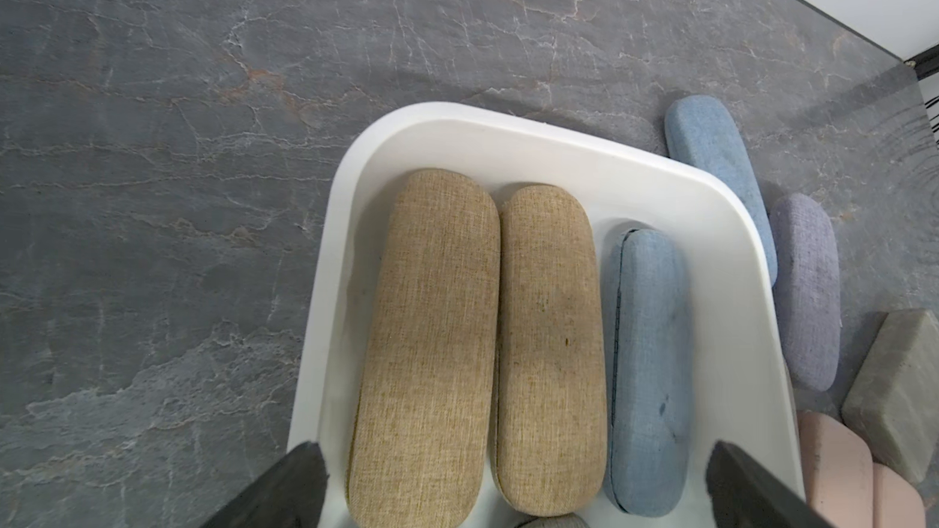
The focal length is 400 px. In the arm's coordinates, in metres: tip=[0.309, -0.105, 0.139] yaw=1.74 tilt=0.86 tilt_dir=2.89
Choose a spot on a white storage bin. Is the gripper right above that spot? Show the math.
White storage bin: at (632, 189)
Going straight down, the gripper lands at: (426, 412)
Gap right in the picture: about 0.115 m
Gap up in the picture: about 0.113 m
Picture right, in the arm's axes = (cos(yaw), sin(yaw)) = (cos(1.74), sin(1.74)) = (-0.168, 0.986)
Picture up, in the arm's axes = (-sin(yaw), cos(yaw)) = (-0.986, -0.168)
Move = gap right * picture right + gap up * picture up = 0.115 * (-0.168, 0.986) + 0.113 * (-0.986, -0.168) = (-0.131, 0.094) m
Target = tip + move = (0.309, -0.105) + (-0.131, 0.094) = (0.178, -0.011) m
Distance to move = sqrt((-0.131)^2 + 0.094^2) = 0.161 m
Lined up (within 0.02 m)? 0.161 >= 0.02, so no
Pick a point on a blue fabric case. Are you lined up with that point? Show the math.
Blue fabric case: at (648, 328)
Going straight down, the gripper lands at: (426, 412)
Gap right in the picture: about 0.130 m
Gap up in the picture: about 0.037 m
Picture right, in the arm's axes = (cos(yaw), sin(yaw)) = (cos(1.74), sin(1.74)) = (-0.168, 0.986)
Picture up, in the arm's axes = (-sin(yaw), cos(yaw)) = (-0.986, -0.168)
Move = gap right * picture right + gap up * picture up = 0.130 * (-0.168, 0.986) + 0.037 * (-0.986, -0.168) = (-0.058, 0.122) m
Target = tip + move = (0.309, -0.105) + (-0.058, 0.122) = (0.251, 0.017) m
Distance to move = sqrt((-0.058)^2 + 0.122^2) = 0.135 m
Lined up (within 0.02 m)? 0.135 >= 0.02, so no
